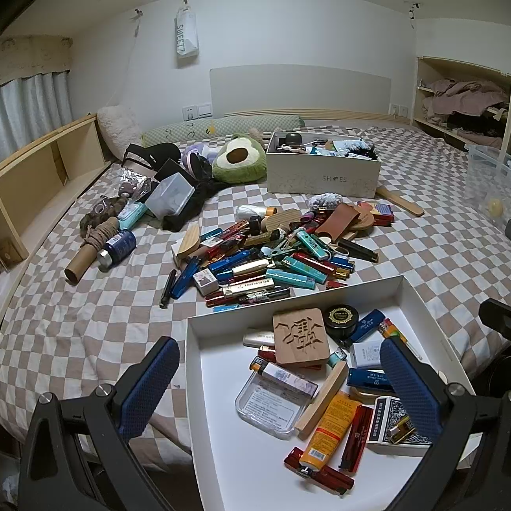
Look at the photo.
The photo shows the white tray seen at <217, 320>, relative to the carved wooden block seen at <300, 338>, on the left.
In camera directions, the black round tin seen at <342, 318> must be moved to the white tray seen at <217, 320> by 15.9 cm left, 0.2 cm down and 0.8 cm back.
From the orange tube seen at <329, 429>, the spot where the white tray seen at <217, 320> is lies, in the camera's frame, 12.9 cm left, 10.0 cm up and 8.6 cm forward.
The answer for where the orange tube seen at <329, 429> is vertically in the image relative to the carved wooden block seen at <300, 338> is down.
